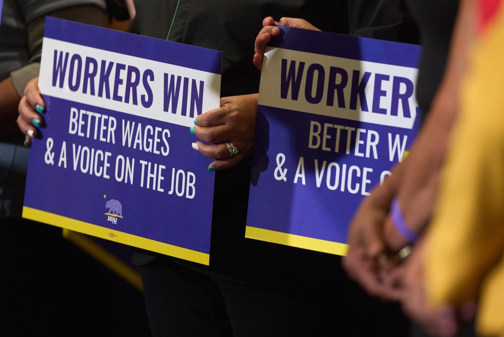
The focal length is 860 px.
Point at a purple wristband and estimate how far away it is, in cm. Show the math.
Pixel: (401, 222)
Edges: (392, 200), (412, 242)
Apparent size = √((412 − 392)² + (242 − 200)²) = 47 px
Actual size ≈ 4.8 cm
Distance from the camera = focal length × actual size / apparent size = 860 × 4.8 / 47 = 87.8 cm
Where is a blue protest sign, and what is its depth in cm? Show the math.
Pixel: (124, 139)
Edges: (97, 28), (148, 249)
Apparent size = √((148 − 97)² + (249 − 28)²) = 227 px
Actual size ≈ 35.6 cm
Distance from the camera = focal length × actual size / apparent size = 860 × 35.6 / 227 = 134.9 cm
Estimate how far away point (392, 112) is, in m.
1.225
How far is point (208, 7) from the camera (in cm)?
128.0
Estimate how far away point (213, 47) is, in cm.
130.0
